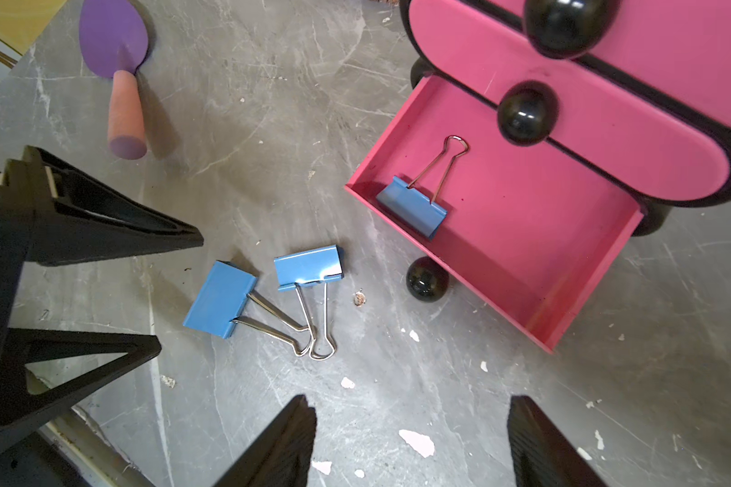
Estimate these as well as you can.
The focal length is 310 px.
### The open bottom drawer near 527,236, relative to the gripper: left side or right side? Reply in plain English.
The lateral correction needed for the open bottom drawer near 527,236 is to the right.

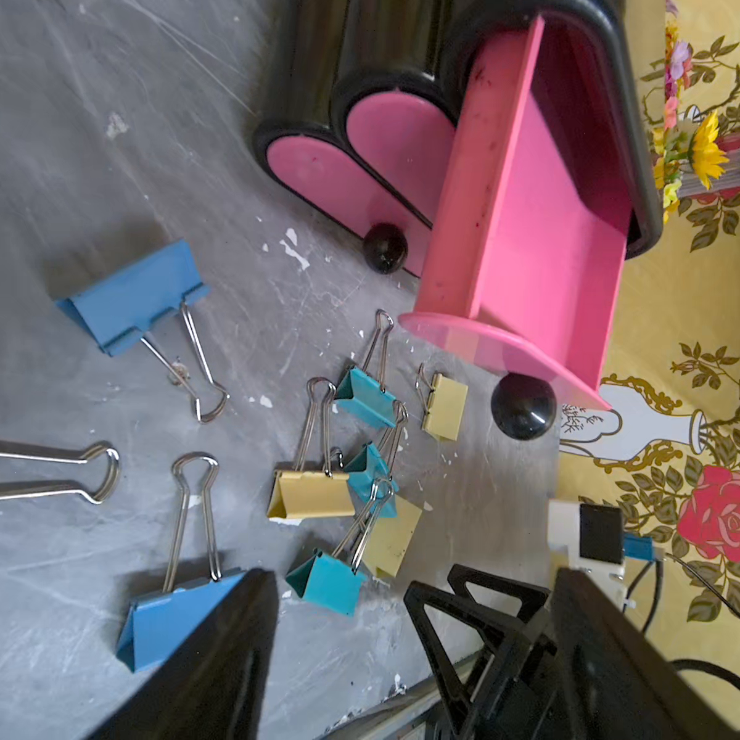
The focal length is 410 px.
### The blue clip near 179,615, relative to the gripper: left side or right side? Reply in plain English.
The lateral correction needed for the blue clip near 179,615 is to the left.

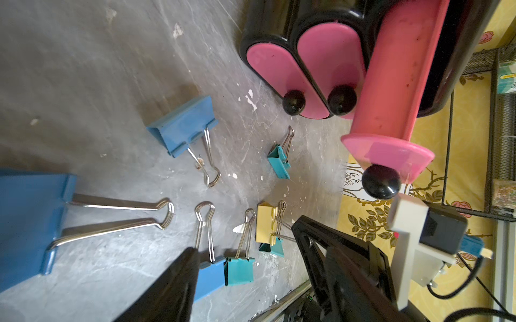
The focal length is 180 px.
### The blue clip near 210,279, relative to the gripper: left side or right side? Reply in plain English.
The lateral correction needed for the blue clip near 210,279 is to the left.

